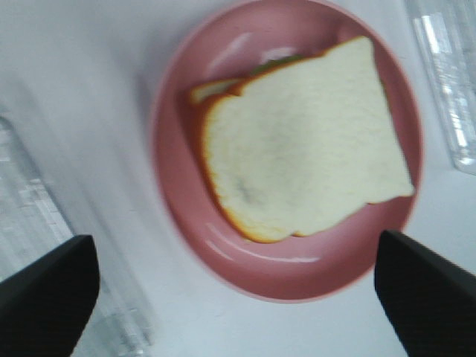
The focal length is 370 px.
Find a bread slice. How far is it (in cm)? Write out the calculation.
Pixel: (300, 148)
Endpoints: (274, 69), (331, 226)
Apparent size = √((331 − 274)² + (226 − 69)²) = 167 px
True size ≈ 10.4 cm
Depth = focal length × true size / apparent size = 370 × 10.4 / 167 = 23.0 cm
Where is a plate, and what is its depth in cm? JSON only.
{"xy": [305, 268], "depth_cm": 28.7}
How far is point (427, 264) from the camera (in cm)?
9.4
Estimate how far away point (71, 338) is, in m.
0.102
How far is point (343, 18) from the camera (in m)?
0.255
